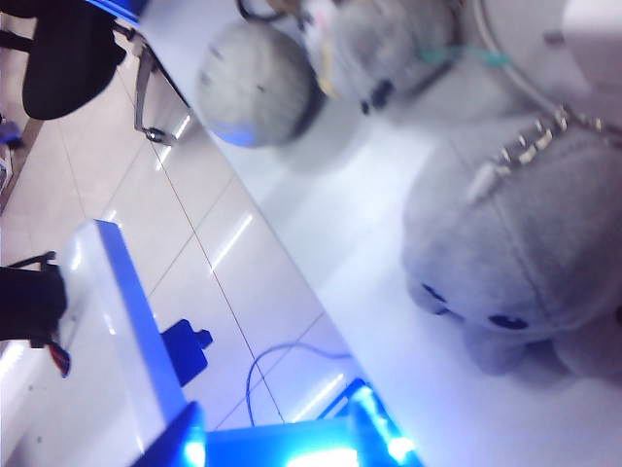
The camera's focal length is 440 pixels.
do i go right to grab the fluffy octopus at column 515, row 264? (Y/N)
Y
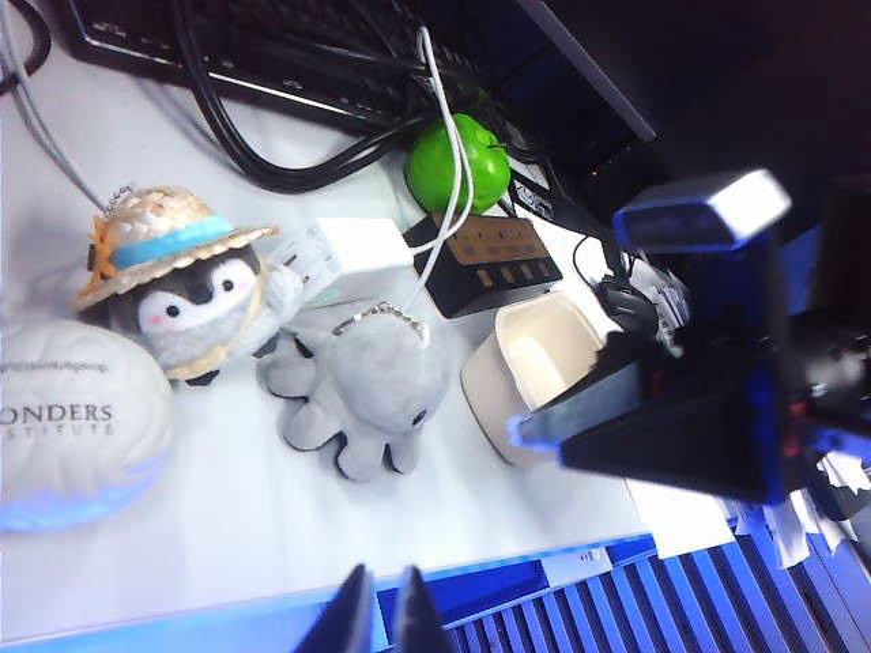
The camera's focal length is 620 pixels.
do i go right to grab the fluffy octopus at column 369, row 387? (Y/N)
N
